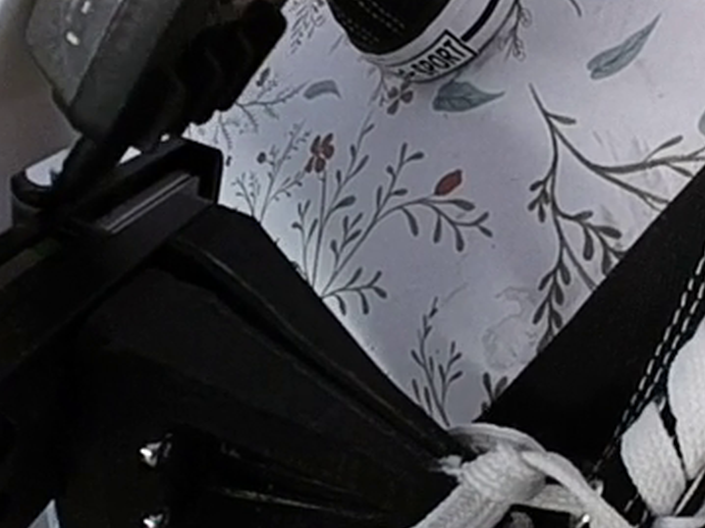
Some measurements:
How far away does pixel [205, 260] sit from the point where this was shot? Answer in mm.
approx. 117 mm
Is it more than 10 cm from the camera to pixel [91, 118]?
no
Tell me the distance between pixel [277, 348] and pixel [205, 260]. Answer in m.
approx. 0.021 m
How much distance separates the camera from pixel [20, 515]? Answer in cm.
approx. 10.7 cm
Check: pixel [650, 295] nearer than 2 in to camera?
no
